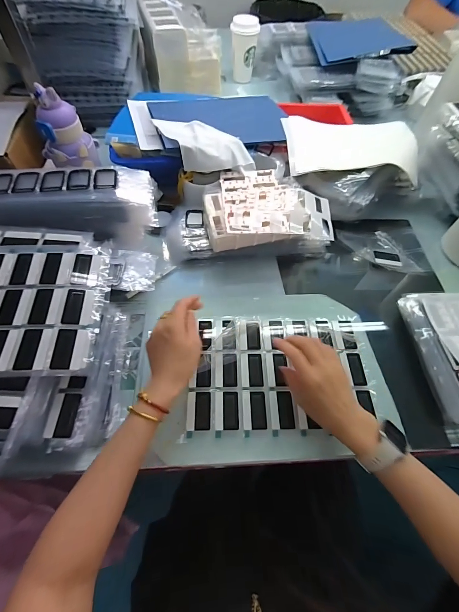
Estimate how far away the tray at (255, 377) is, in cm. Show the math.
Endpoints: (188, 394), (372, 390)
Physical size ≈ 29.3 cm
Size in the image = √((372 - 188)² + (394 - 390)²) = 184 px
Focal length ≈ 290 px
Distance from the camera = focal length · physical size / size in the image = 290 · 29.3 / 184 = 46.2 cm
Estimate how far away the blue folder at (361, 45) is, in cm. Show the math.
Endpoints: (315, 54), (413, 41)
Physical size ≈ 29.2 cm
Size in the image = √((413 - 315)² + (54 - 41)²) = 99 px
Distance from the camera = focal length · physical size / size in the image = 290 · 29.2 / 99 = 85.5 cm
